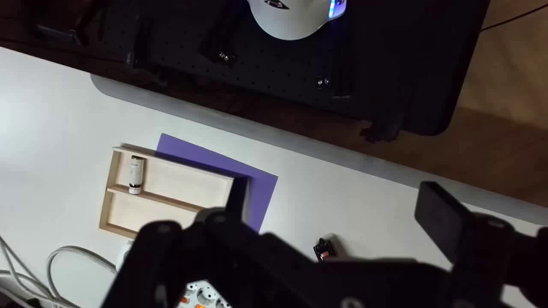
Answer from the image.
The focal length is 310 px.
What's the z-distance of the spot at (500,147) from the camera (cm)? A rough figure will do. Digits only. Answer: 138
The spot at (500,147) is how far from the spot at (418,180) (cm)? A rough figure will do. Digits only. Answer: 106
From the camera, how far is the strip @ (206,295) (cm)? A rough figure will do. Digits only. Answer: 64
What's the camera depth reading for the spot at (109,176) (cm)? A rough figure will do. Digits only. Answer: 65
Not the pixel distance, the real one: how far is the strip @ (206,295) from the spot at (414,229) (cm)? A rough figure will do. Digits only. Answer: 43
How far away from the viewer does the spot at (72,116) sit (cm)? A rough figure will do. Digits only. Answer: 66
